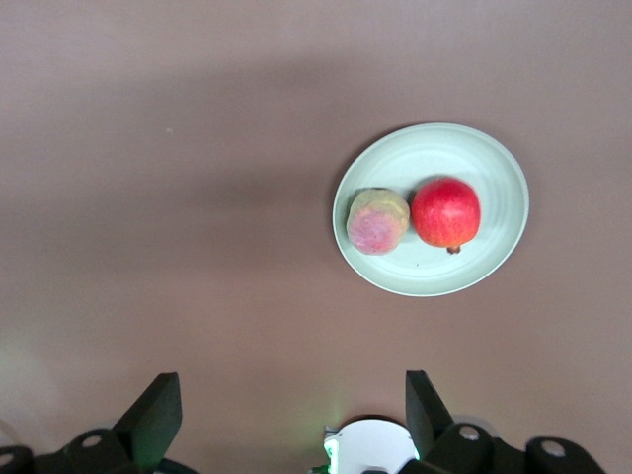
Question: Is the peach seen at (377, 219) more than 3 centimetres in width? Reply YES or NO.
Answer: YES

Question: Picture-wise, does getting the peach seen at (377, 219) to the green plate seen at (434, 146) require moving it down or up?
Answer: up

Question: What camera-frame translation would place the peach seen at (377, 219) exactly where the red fruit seen at (446, 213) is (left/right, up/down, forward/back)? Round it.
Answer: right by 7 centimetres, then up by 1 centimetre, then back by 2 centimetres

Question: Is the red fruit seen at (446, 213) less than 20 centimetres wide? Reply YES or NO.
Answer: YES

Question: answer left or right: which way must the green plate seen at (434, 146) move to be horizontally centred in the image?
Answer: left

